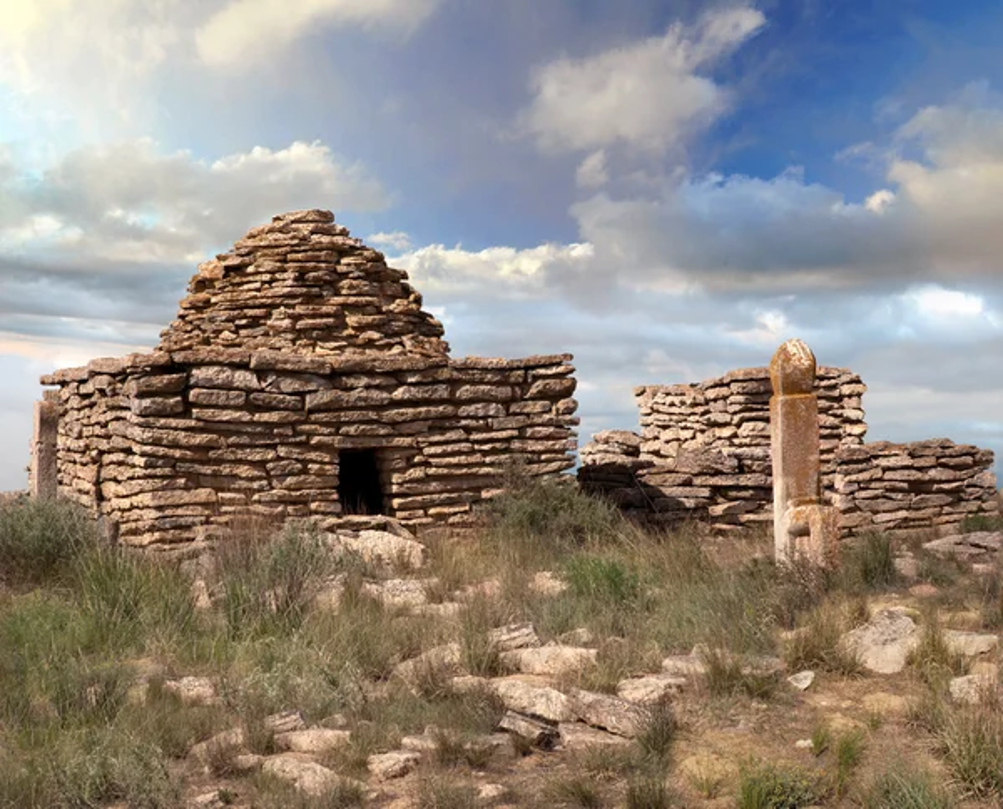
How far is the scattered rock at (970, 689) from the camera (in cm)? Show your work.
Endpoints: (949, 691), (998, 685)
Actual size ≈ 26.2 cm
Apparent size = √((998 - 949)² + (691 - 685)²) = 49 px
Focal length ≈ 990 px
Distance = focal length × actual size / apparent size = 990 × 26.2 / 49 = 529.3 cm
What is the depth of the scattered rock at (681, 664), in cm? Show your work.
Endpoints: (661, 666), (706, 666)
Actual size ≈ 26.9 cm
Apparent size = 706 - 661 = 45 px
Distance = focal length × actual size / apparent size = 990 × 26.9 / 45 = 591.8 cm
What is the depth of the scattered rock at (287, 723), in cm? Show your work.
Endpoints: (264, 725), (302, 718)
Actual size ≈ 21.0 cm
Apparent size = √((302 - 264)² + (725 - 718)²) = 39 px
Distance = focal length × actual size / apparent size = 990 × 21.0 / 39 = 533.1 cm
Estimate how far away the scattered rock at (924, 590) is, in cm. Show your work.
Endpoints: (909, 592), (938, 589)
Actual size ≈ 22.7 cm
Apparent size = √((938 - 909)² + (592 - 589)²) = 29 px
Distance = focal length × actual size / apparent size = 990 × 22.7 / 29 = 774.9 cm
